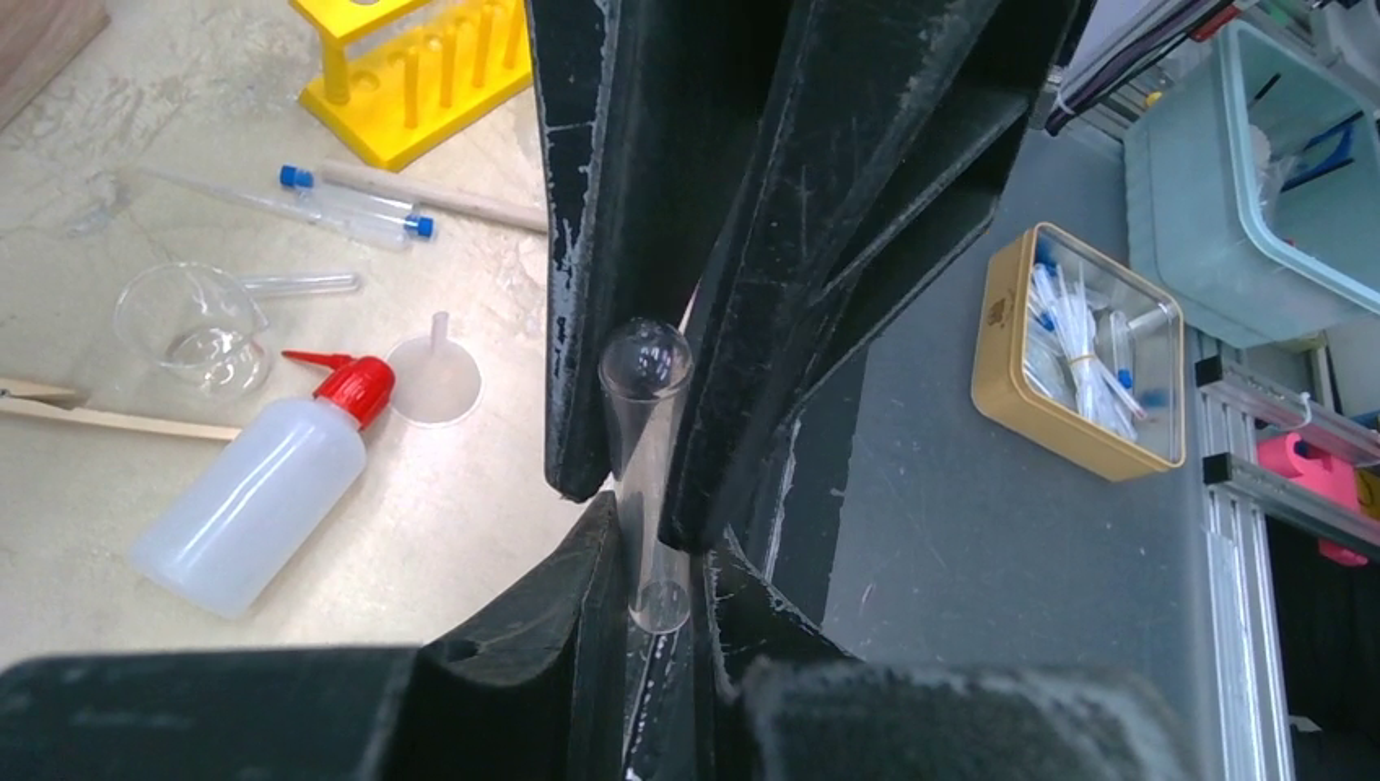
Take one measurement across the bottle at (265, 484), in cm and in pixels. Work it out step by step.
Physical size ≈ 14.4 cm
Edges: (180, 594), (365, 357)
Apparent size = √((365 - 180)² + (594 - 357)²) = 301 px
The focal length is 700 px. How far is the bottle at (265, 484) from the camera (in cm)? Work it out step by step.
Depth = focal length · physical size / apparent size = 700 · 14.4 / 301 = 33.5 cm
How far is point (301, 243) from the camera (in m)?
0.441
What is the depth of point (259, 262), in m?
0.428
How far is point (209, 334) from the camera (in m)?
0.404
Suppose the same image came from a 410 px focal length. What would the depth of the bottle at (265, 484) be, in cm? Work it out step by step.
Depth = focal length · physical size / apparent size = 410 · 14.4 / 301 = 19.6 cm
